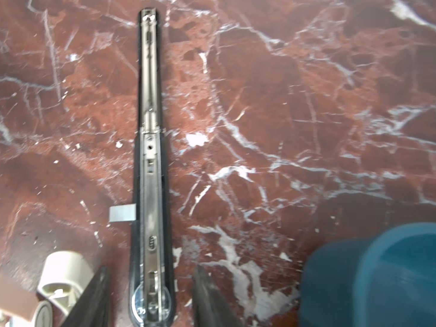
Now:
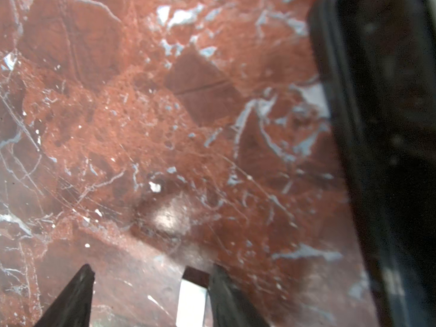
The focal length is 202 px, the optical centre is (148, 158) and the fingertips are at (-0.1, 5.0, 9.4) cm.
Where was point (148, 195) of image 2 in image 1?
[113, 147]
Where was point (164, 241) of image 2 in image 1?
[109, 171]
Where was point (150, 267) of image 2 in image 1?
[92, 184]
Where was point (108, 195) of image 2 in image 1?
[90, 139]
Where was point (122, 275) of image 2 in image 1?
[70, 185]
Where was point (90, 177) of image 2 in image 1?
[84, 127]
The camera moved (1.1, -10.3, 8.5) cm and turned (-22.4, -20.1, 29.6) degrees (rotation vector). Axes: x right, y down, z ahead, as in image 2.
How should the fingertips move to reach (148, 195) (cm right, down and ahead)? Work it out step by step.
Same point in image 1: (113, 147)
Lens distortion: small
Without the rotation = (113, 147) rotated by (22.4, 20.1, -29.6) degrees = (160, 67)
Shift in y = 67 − 195 = -128 px
Pixels from centre = 67 − 158 = -91 px
Depth = (focal length × move down − pixels from centre × move ahead) / shift = (202 × (-10.3) − (-91) × 8.5) / (-128) = (-2080.6 − (-773.5)) / (-128) = -1307.1 / (-128) = 10.2 cm
Right of the camera ≈ 0.0 cm
Down from the camera ≈ 1.7 cm
From the fingertips = (right, down, depth) − fingertips = (0.0, 1.7, 10.2) − (-0.1, 5.0, 9.4) = (0.1, -3.3, 0.8) cm
Would the fingertips close on that exact spot? no
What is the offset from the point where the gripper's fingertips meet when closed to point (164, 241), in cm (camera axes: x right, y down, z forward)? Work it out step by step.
Same point in image 1: (109, 171)
Lens distortion: small
Without the rotation = (109, 171) rotated by (22.4, 20.1, -29.6) degrees = (169, 92)
Shift in y = 92 − 241 = -149 px
Pixels from centre = 92 − 158 = -66 px
Depth = (focal length × move down − pixels from centre × move ahead) / shift = (202 × (-10.3) − (-66) × 8.5) / (-149) = (-2080.6 − (-561)) / (-149) = -1519.6 / (-149) = 10.2 cm
Right of the camera ≈ 0.8 cm
Down from the camera ≈ 3.9 cm
From the fingertips = (right, down, depth) − fingertips = (0.8, 3.9, 10.2) − (-0.1, 5.0, 9.4) = (0.9, -1.1, 0.8) cm
Would the fingertips close on that exact spot? maybe
